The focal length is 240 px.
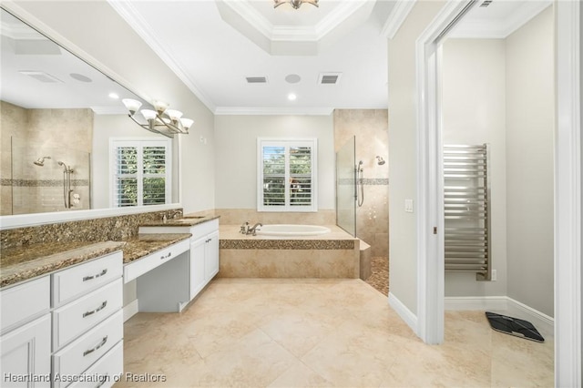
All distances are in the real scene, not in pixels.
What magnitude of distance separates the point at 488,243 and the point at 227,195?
4112mm

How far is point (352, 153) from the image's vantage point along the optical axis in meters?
3.71

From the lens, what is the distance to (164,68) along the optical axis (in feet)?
9.35

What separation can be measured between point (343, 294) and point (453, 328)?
106 cm

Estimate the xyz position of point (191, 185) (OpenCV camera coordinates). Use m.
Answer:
(-1.55, -0.13, 3.68)

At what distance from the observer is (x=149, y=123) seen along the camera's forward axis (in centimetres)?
251

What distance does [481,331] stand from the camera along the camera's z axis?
6.70 feet

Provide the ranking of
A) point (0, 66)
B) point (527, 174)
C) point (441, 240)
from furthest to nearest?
1. point (527, 174)
2. point (441, 240)
3. point (0, 66)

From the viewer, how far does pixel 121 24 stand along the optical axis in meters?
2.13

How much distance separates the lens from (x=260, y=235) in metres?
3.63

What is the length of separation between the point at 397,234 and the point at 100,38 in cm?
307

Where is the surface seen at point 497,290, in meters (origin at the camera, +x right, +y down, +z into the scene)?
(2.10, 0.98, 2.42)

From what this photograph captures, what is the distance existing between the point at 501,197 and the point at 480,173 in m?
0.32

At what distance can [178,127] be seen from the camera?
119 inches

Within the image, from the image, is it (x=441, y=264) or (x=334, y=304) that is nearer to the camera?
(x=441, y=264)

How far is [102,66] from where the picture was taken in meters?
1.91

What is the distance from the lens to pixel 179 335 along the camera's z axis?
198 cm

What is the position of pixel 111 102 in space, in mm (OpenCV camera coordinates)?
(-1529, -778, 2020)

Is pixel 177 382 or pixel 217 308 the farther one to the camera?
pixel 217 308

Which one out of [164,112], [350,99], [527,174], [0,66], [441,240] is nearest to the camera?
[0,66]

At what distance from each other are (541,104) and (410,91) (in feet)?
4.02

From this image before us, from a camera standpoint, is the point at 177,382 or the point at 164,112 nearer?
the point at 177,382

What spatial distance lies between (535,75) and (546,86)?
166 millimetres
